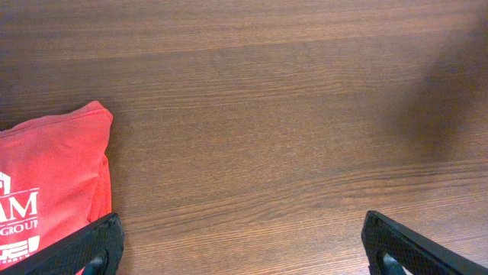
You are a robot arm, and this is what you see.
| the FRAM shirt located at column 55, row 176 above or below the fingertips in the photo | Above. |
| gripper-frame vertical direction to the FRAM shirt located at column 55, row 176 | Down. |
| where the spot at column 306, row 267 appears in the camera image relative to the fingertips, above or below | Below. |
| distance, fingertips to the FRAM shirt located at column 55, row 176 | 0.282 metres. |
